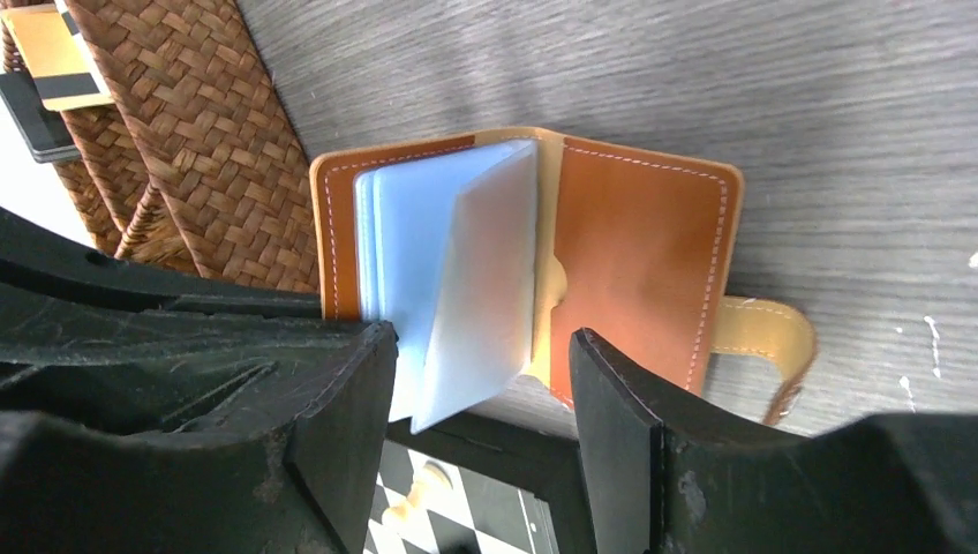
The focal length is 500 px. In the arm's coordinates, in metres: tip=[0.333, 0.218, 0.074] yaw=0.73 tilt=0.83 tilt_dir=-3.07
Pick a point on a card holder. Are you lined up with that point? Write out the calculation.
Card holder: pixel (637, 207)
Spot straight below the gripper: (569, 284)
Gap right in the picture ≈ 0.023 m
Gap up in the picture ≈ 0.035 m
Picture right, in the arm's axes = (cos(yaw), sin(yaw)) = (cos(0.73), sin(0.73)) = (0.745, 0.667)
Picture up, in the arm's axes = (-sin(yaw), cos(yaw)) = (-0.667, 0.745)
Move = gap right × picture right + gap up × picture up = 0.023 × (0.745, 0.667) + 0.035 × (-0.667, 0.745) = (-0.006, 0.041) m
New position = tip + move = (0.333, 0.218) + (-0.006, 0.041) = (0.327, 0.259) m
Length of the move = √((-0.006)² + 0.041²) = 0.041 m
Lined up (within 0.02 m)? 0.041 ≥ 0.02, so no
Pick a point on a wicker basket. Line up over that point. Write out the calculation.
Wicker basket: pixel (192, 150)
Spot straight below the gripper: (569, 284)
Gap right in the picture ≈ -0.191 m
Gap up in the picture ≈ 0.034 m
Picture right, in the arm's axes = (cos(yaw), sin(yaw)) = (cos(0.73), sin(0.73)) = (0.745, 0.667)
Picture up, in the arm's axes = (-sin(yaw), cos(yaw)) = (-0.667, 0.745)
Move = gap right × picture right + gap up × picture up = -0.191 × (0.745, 0.667) + 0.034 × (-0.667, 0.745) = (-0.165, -0.102) m
New position = tip + move = (0.333, 0.218) + (-0.165, -0.102) = (0.168, 0.116) m
Length of the move = √((-0.165)² + (-0.102)²) = 0.194 m
Lined up before moving (within 0.02 m)? 0.194 ≥ 0.02, so no
